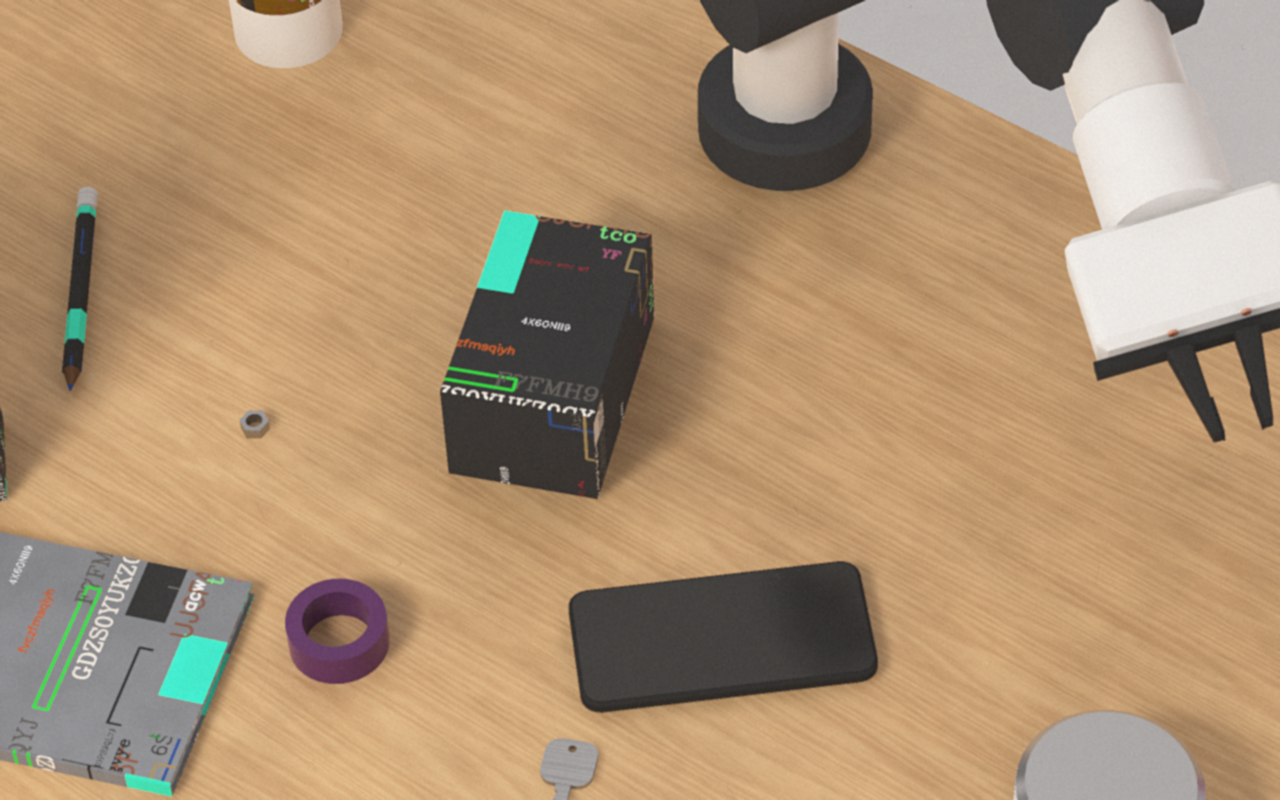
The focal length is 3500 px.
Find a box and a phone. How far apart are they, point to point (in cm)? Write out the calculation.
Box: at (548, 354), depth: about 169.7 cm
Phone: at (721, 636), depth: about 165.7 cm
Offset across the image: about 15.8 cm
Depth offset = 169.7 - 165.7 = 4.0 cm
Straight-line distance = sqrt(offset across the image^2 + depth offset^2) = sqrt(15.8^2 + 4.0^2) = 16.3 cm
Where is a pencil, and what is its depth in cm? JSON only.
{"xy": [79, 285], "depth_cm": 180.8}
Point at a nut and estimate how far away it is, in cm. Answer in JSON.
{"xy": [254, 418], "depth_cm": 175.6}
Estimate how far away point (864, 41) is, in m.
3.055
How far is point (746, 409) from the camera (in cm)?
175.6
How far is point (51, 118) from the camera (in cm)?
189.9
